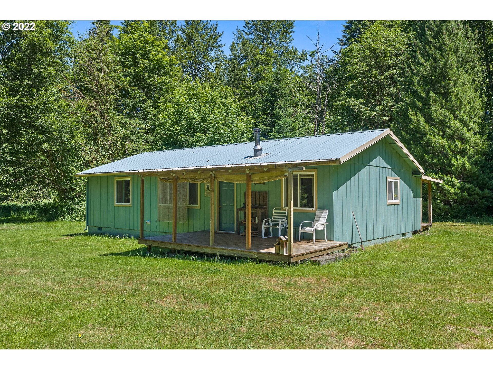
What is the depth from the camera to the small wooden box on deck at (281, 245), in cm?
788.7
